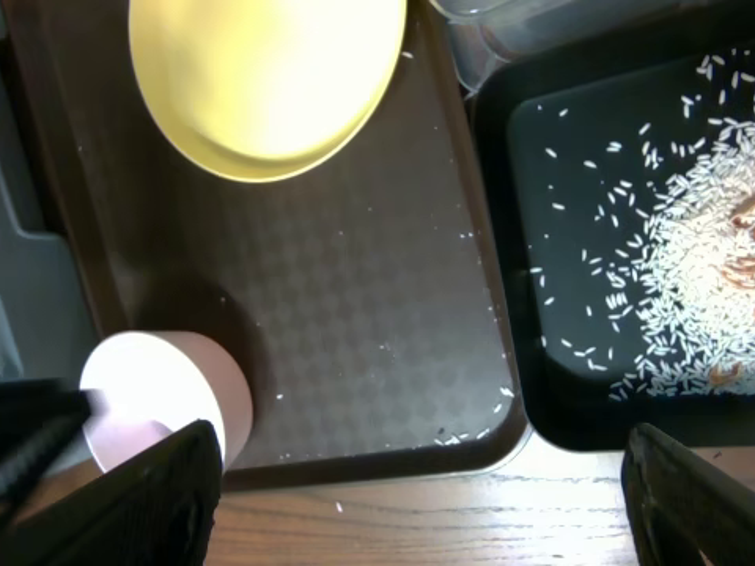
The lateral move that lines the hand up with the white paper cup is 17.2 centimeters to the left.
Horizontally, the shallow black tray at pixel <617, 77> is offset from the gripper to the right.
Before approaching the yellow plate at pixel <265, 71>, the arm must first move 9.4 centimeters to the left and 5.8 centimeters up.
The forward distance from the fingertips along the gripper's axis to the shallow black tray at pixel <617, 77> is 19.8 centimeters.
In this image, the brown tray at pixel <327, 268> sits on the gripper's left.
